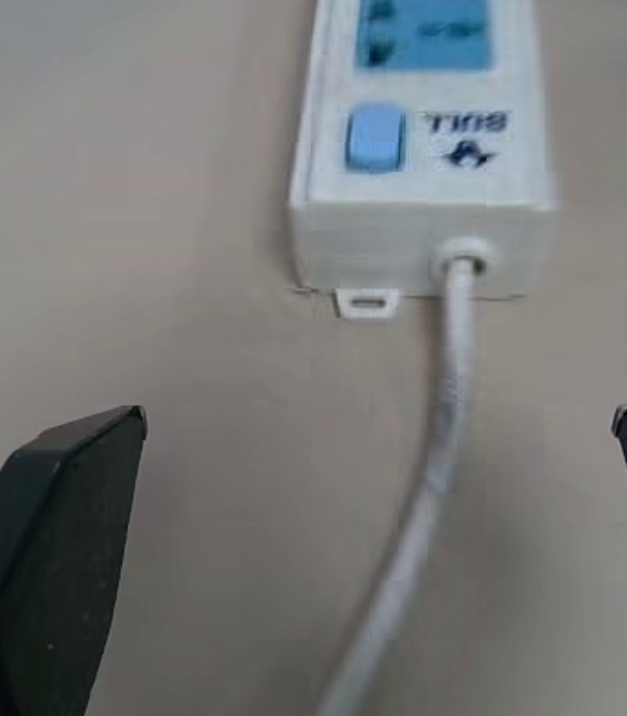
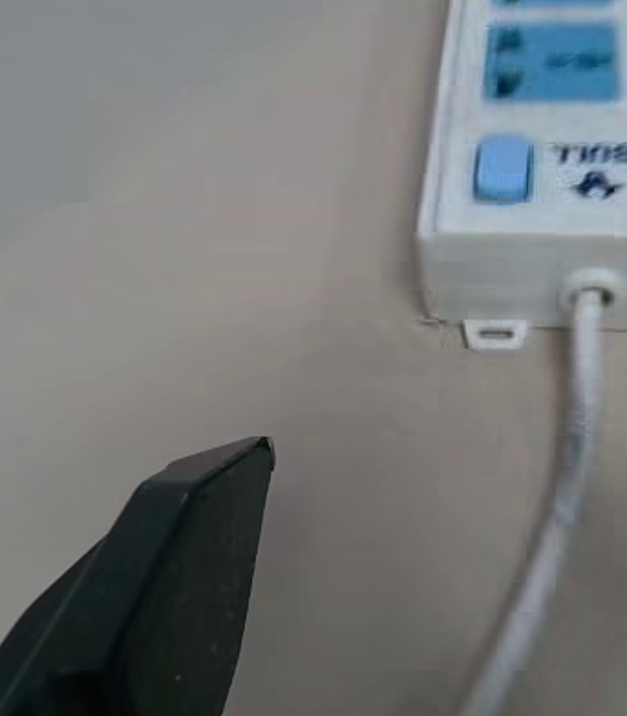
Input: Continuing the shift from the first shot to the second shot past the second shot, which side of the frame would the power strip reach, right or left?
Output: Right
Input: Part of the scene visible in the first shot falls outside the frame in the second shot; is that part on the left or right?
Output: Right
